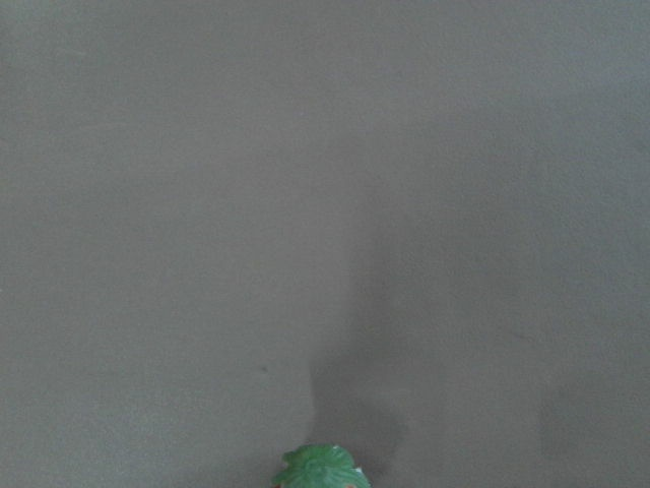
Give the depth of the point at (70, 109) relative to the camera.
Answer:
It's about 17.8 cm away.
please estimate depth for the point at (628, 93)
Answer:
About 15.1 cm.
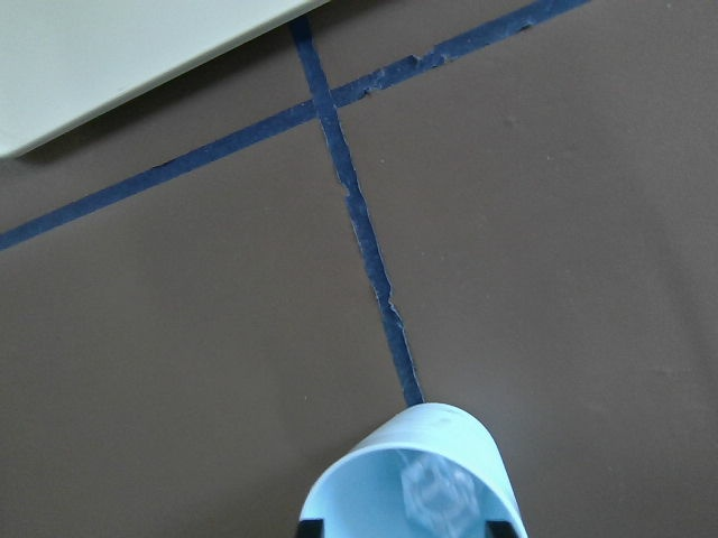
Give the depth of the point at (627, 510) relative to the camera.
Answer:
It's about 22.5 cm away.
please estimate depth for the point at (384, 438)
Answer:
About 17.7 cm.
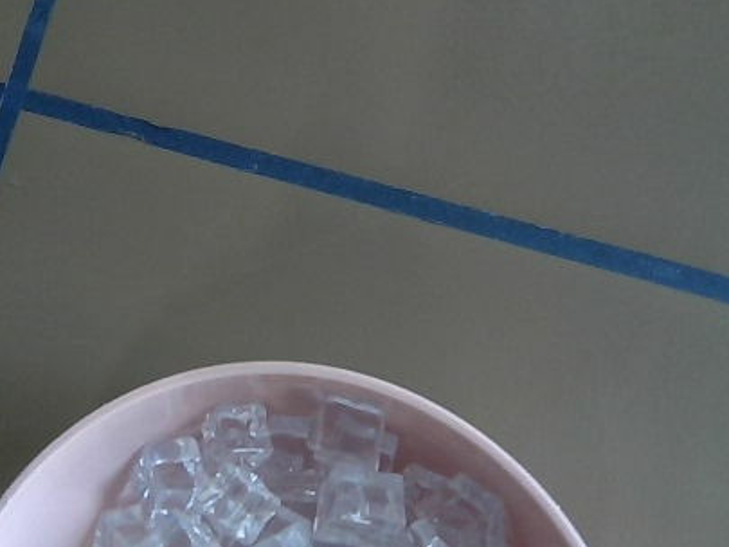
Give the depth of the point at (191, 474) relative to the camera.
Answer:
It's about 28.2 cm away.
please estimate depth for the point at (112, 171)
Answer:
About 35.4 cm.
